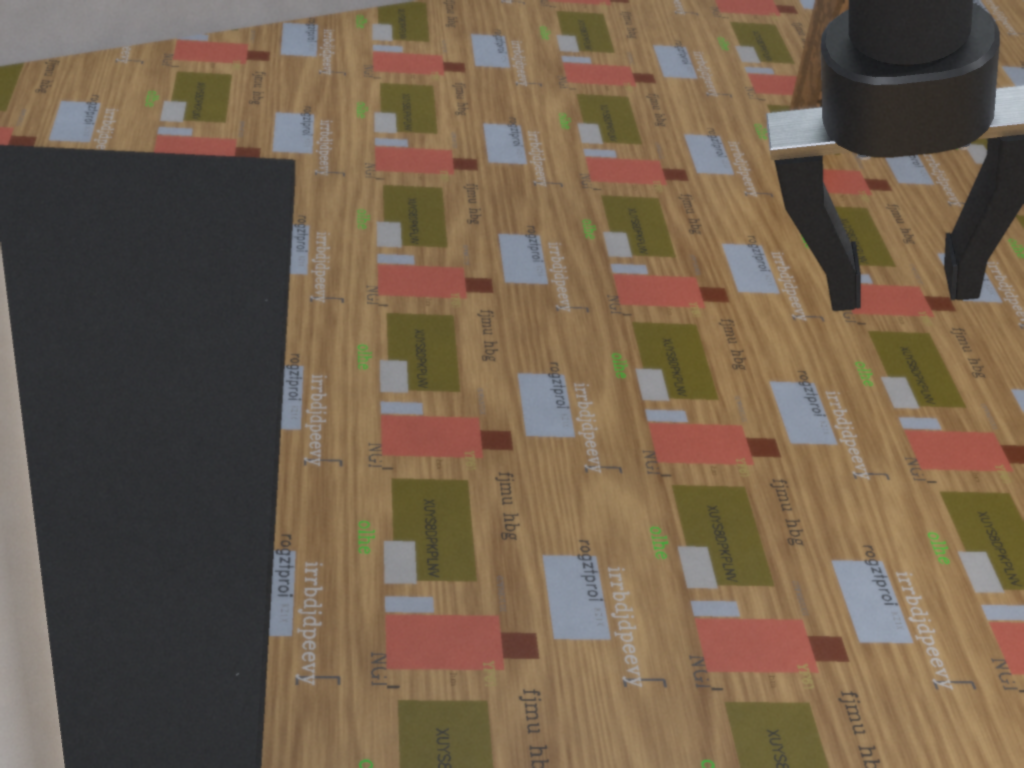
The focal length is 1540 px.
point (595, 665) distance from point (635, 176) (meters) ... 1.084
point (815, 213) compared to point (512, 522), nearer ... point (815, 213)
point (246, 495) camera distance (meters) ... 0.807
